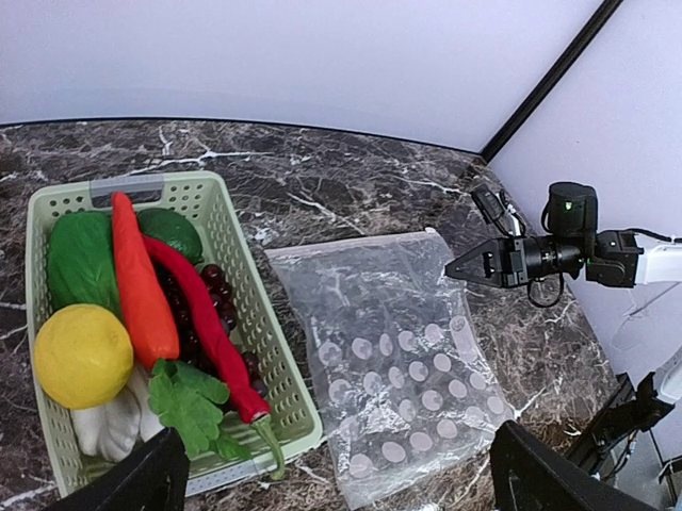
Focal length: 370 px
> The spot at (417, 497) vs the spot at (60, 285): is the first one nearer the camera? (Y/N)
N
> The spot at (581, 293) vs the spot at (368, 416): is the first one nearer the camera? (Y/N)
N
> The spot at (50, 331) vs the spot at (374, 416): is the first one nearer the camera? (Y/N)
Y
